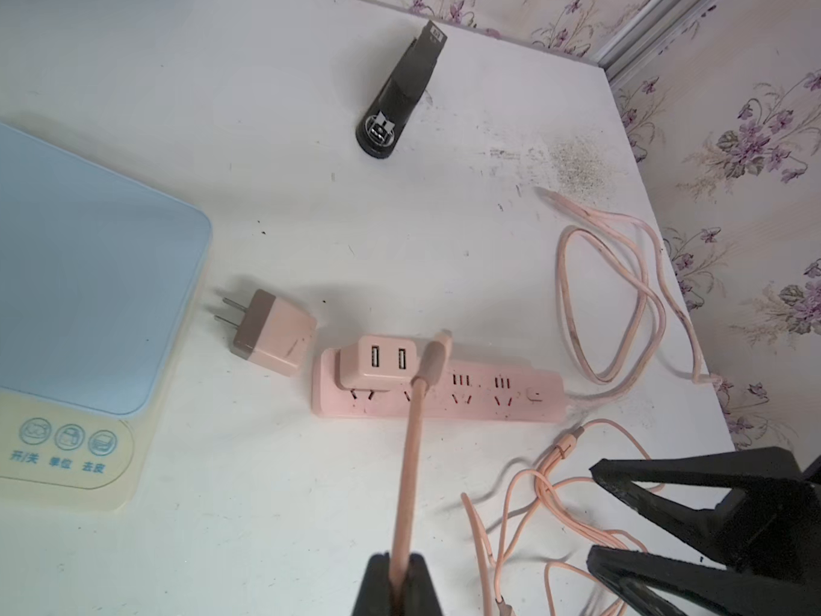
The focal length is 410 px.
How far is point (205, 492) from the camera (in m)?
0.250
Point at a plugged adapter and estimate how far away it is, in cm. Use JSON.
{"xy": [275, 329], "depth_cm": 26.6}
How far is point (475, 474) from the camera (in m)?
0.342
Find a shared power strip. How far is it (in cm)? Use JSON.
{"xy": [487, 392], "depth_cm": 33.1}
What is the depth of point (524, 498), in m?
0.359
